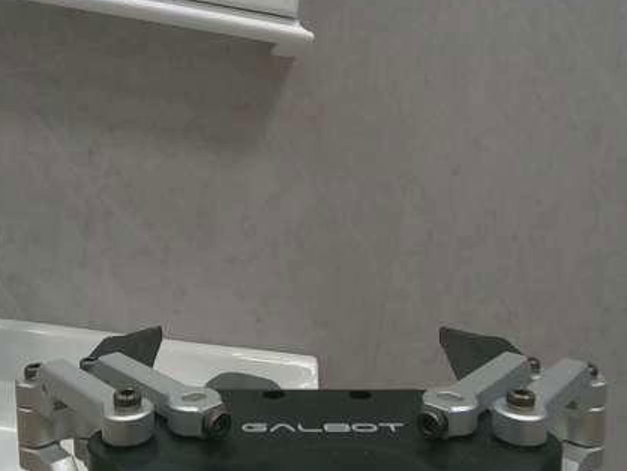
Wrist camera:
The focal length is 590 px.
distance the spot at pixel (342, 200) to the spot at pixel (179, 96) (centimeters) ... 23.4
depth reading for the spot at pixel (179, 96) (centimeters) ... 66.9
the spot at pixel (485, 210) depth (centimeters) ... 75.7
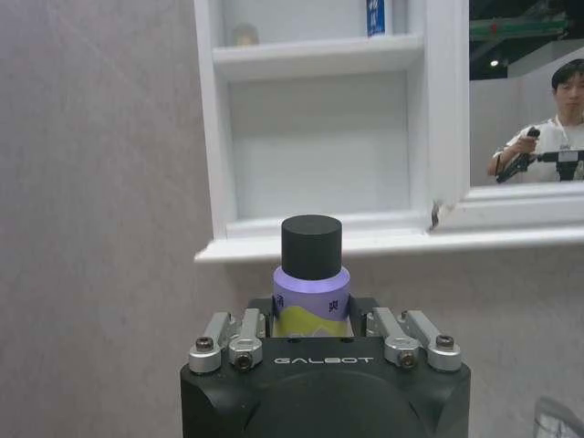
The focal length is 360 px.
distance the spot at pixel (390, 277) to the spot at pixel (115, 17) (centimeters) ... 58.2
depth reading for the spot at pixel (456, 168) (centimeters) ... 42.9
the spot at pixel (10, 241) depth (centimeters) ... 58.0
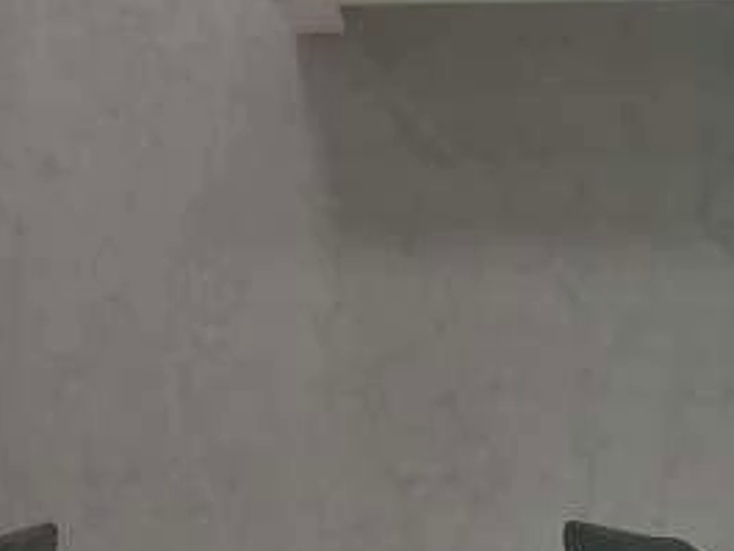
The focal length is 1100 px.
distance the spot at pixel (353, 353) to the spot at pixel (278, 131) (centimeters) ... 14.1
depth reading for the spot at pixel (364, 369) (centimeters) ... 66.1
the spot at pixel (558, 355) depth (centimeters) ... 65.2
